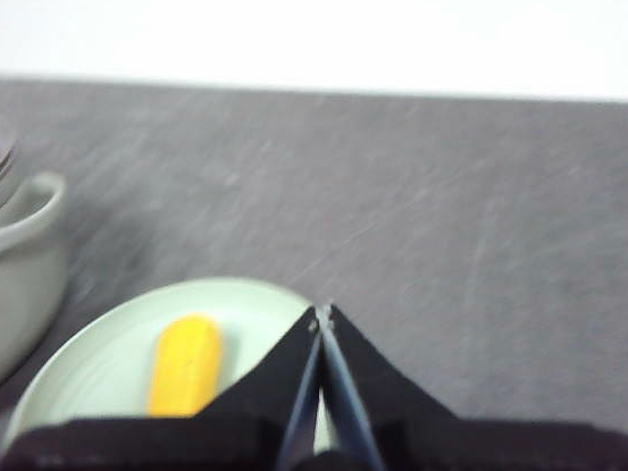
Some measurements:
Compute the depth of the corn near (185, 363) in camera coordinates.
a) 7 inches
b) 35 inches
c) 12 inches
d) 21 inches
c
pixel (432, 245) vs pixel (494, 64), which is further away
a) pixel (494, 64)
b) pixel (432, 245)
a
what depth is pixel (521, 146) at
a) 161 inches
b) 24 inches
c) 86 inches
d) 45 inches
b
Straight-line distance, pixel (494, 64) to the corn near (185, 363)?
a) 16 inches
b) 24 inches
b
Measured from the camera, is pixel (487, 380) farther than pixel (591, 23)?
a) No
b) Yes
a
From this vantage point, how far off is pixel (586, 43)?
a) 26 inches
b) 14 inches
c) 8 inches
d) 50 inches
a
Compute the depth of pixel (88, 163) in camera coordinates.
a) 24 inches
b) 11 inches
c) 5 inches
a
